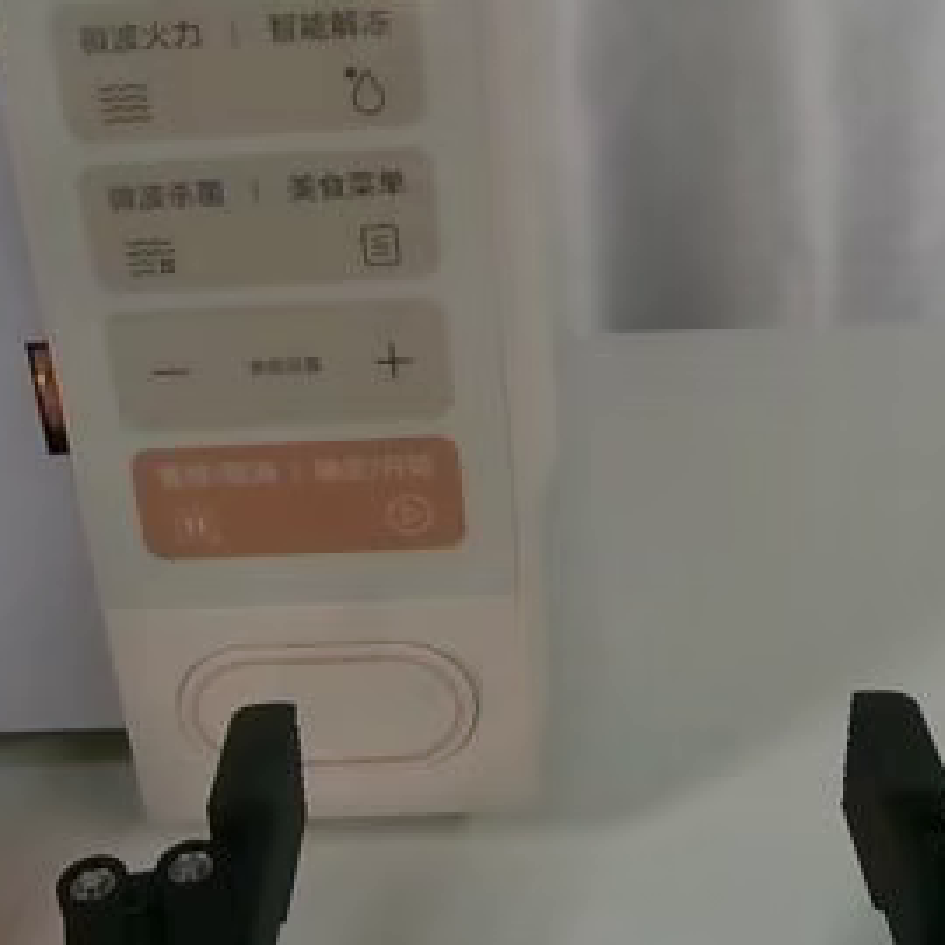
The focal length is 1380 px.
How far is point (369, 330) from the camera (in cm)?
23.6
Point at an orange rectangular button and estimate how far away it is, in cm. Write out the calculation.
Position in the image: (390, 491)
Edges: (139, 505), (461, 491)
Apparent size = sqrt((461 - 139)^2 + (505 - 491)^2) = 322 px
True size: about 5.9 cm
Depth = focal length * true size / apparent size = 1380 * 5.9 / 322 = 25.3 cm
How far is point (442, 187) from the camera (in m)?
0.23
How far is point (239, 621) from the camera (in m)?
0.26
